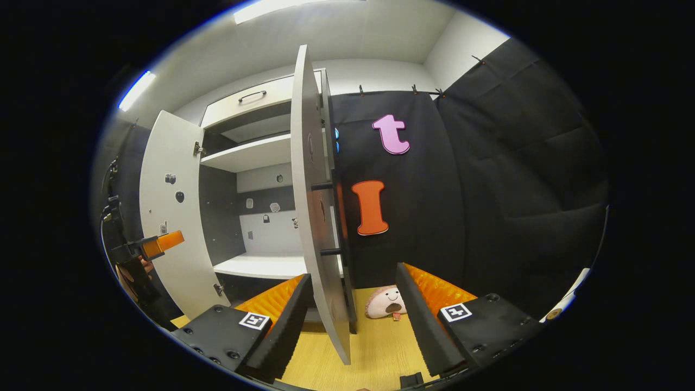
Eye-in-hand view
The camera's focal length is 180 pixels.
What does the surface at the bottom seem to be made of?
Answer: It looks like light-colored wood or a wood-effect material.
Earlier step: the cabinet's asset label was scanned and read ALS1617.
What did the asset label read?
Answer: The asset label read ALS1617.
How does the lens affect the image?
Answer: Strong fisheye distortion with black corners.
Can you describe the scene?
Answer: A fisheye view shows a tall cabinet with its doors standing open and mostly bare shelves inside. Black sheets hang beside it with large colorful letter shapes on one of them, and a smiling toy sits on a surface below. Two dark gripper fingers with orange parts reach in from the bottom of the view.
If I'm looking through this camera, how far away is the spot at (384,230)?
Answer: 51 centimetres
